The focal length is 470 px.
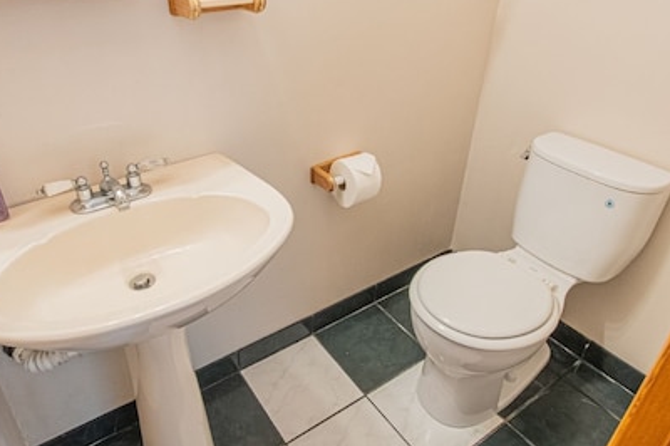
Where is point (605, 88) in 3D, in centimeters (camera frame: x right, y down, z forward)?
(78, -40, 141)

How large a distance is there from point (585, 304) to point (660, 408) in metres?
1.35

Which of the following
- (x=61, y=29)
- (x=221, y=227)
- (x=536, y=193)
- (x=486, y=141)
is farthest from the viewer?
(x=486, y=141)

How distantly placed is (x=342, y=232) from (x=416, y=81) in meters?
0.56

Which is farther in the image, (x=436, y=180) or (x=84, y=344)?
(x=436, y=180)

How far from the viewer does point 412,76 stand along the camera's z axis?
1509 mm

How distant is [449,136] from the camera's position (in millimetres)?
1774

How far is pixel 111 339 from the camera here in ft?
2.27

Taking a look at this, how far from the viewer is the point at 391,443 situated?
4.74 feet

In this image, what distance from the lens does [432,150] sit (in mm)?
1747

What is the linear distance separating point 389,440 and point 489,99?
47.6 inches

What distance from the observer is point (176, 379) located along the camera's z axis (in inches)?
41.7

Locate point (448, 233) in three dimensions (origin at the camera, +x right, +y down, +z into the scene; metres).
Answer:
(0.48, 0.04, 2.09)

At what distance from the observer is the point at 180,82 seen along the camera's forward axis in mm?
1043

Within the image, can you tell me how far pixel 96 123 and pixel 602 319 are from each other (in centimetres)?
166

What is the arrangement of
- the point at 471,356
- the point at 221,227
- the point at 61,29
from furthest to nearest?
1. the point at 471,356
2. the point at 221,227
3. the point at 61,29

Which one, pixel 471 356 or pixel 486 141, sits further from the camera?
pixel 486 141

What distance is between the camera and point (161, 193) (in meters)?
1.01

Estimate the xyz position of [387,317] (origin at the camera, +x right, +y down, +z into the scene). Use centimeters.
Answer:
(20, 37, 189)

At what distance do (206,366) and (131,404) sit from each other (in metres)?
0.25

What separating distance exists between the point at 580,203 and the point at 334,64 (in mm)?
804

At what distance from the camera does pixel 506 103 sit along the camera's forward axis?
1693 millimetres

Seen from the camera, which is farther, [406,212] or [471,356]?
[406,212]
